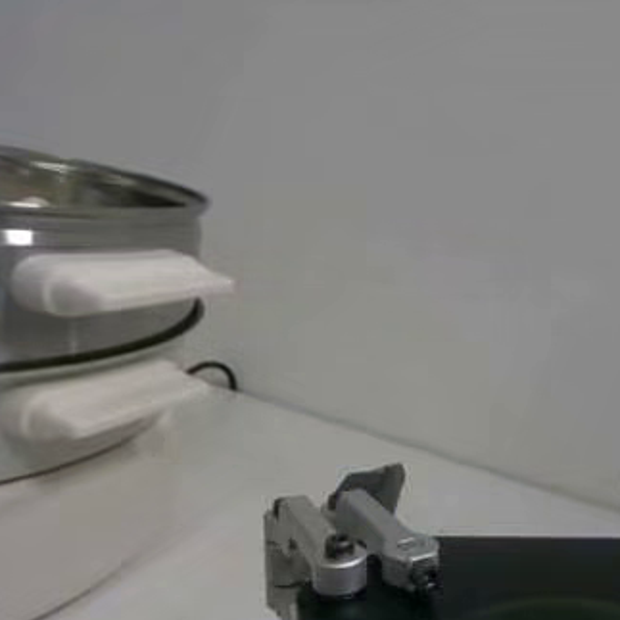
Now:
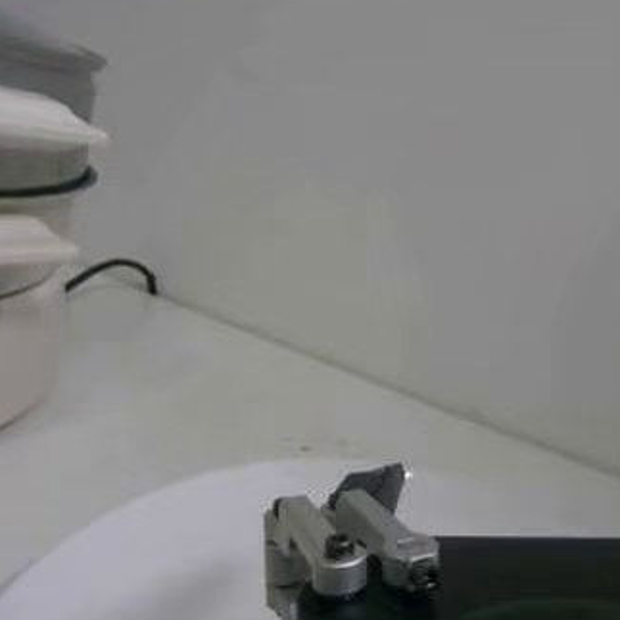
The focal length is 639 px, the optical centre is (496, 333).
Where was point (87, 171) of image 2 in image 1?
[196, 304]
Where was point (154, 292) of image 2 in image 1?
[235, 389]
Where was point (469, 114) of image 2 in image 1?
[530, 197]
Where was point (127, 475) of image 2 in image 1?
[255, 591]
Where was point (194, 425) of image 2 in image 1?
hidden
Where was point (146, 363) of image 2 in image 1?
[245, 467]
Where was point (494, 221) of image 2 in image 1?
[563, 297]
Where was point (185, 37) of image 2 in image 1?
[250, 148]
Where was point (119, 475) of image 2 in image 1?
[248, 592]
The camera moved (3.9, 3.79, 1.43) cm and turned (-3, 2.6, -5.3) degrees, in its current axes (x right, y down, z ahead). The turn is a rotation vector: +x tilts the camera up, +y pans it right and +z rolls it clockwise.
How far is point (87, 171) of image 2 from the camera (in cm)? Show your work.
Same point in image 1: (196, 304)
Lens distortion: small
Corrected for the turn = (196, 304) rotated by (3, -2.6, 5.3) degrees = (164, 240)
Parallax in x = 164 - 87 = 77 px
Pixels from centre = 164 - 496 = -332 px
Depth = (focal length * move right - pixels from centre * move ahead) / parallax = (639 * 3.9 - (-332) * 1.43) / 77 = (2492.1 - (-474.76)) / 77 = 2966.86 / 77 = 38.5 cm
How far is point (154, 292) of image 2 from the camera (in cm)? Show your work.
Same point in image 1: (235, 389)
Lens distortion: small
Corrected for the turn = (235, 389) rotated by (3, -2.6, 5.3) degrees = (199, 330)
Parallax in x = 199 - 154 = 45 px
Pixels from centre = 199 - 496 = -297 px
Depth = (focal length * move right - pixels from centre * move ahead) / parallax = (639 * 3.9 - (-297) * 1.43) / 45 = (2492.1 - (-424.71)) / 45 = 2916.81 / 45 = 64.8 cm
